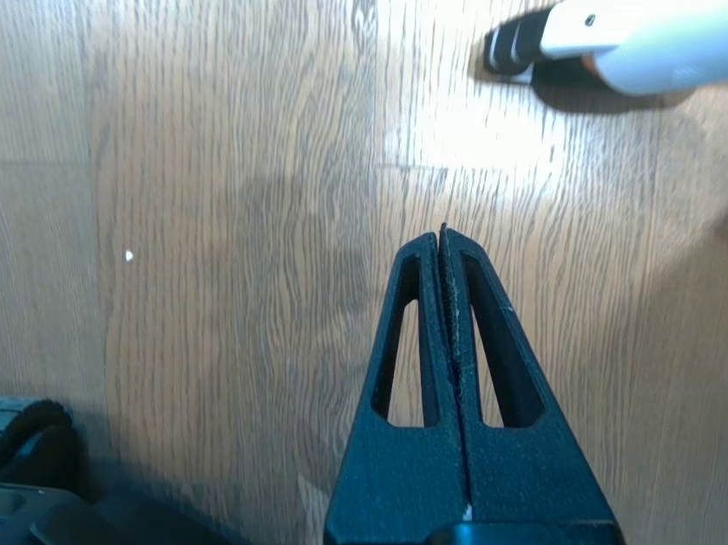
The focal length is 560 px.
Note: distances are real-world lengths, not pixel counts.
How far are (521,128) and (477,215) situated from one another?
0.086 metres

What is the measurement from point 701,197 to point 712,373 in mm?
169

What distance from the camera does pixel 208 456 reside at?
55.0 cm

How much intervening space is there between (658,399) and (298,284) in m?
0.362

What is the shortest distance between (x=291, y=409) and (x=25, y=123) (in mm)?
352

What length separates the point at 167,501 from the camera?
560 millimetres

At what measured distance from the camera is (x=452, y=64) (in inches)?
18.92

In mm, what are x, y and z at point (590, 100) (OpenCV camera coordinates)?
(199, -153, 481)

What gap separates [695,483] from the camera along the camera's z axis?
530 millimetres

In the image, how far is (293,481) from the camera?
55.1cm

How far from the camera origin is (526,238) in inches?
19.77

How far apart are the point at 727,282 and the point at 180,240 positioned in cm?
51.1

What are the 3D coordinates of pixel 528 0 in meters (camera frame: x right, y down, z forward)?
(0.141, -0.235, 0.469)

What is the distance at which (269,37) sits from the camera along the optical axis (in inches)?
19.01

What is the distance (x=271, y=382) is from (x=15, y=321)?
0.247 metres

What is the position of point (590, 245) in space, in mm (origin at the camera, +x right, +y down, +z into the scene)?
(207, -25, 501)

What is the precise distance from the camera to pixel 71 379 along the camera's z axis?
54.4 centimetres

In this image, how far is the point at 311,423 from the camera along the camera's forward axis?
0.540 metres
